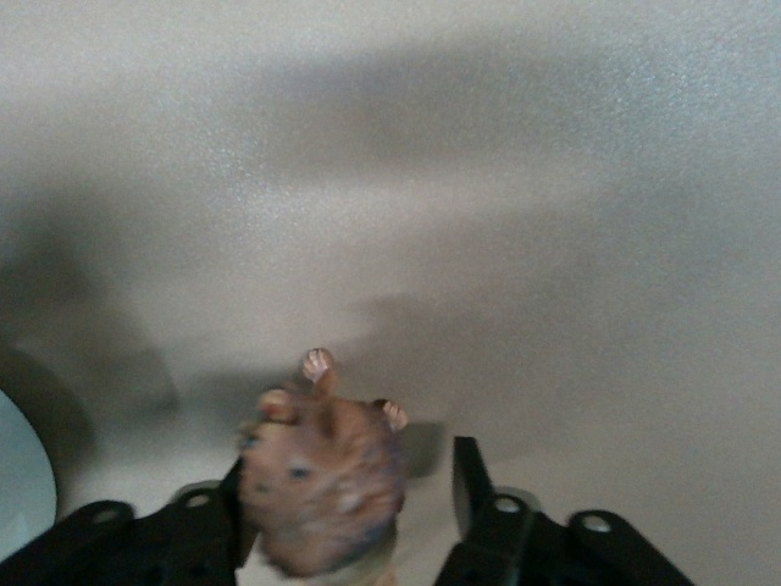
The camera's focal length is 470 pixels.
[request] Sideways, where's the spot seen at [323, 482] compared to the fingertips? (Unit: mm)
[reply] Left 2 mm
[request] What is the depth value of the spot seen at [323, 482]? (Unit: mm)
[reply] 84 mm
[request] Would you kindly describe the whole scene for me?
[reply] A small, slightly blurry brown figurine sits between two black gripper fingers at the bottom of the view. The surface beneath is plain and greyish, with several soft shadows across it. Part of a pale, rounded object shows at the left edge.
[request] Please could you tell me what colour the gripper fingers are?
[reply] Black
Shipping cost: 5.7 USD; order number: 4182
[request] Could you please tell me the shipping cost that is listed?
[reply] The listed shipping cost is 5.7 USD.
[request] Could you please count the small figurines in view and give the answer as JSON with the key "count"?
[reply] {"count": 1}
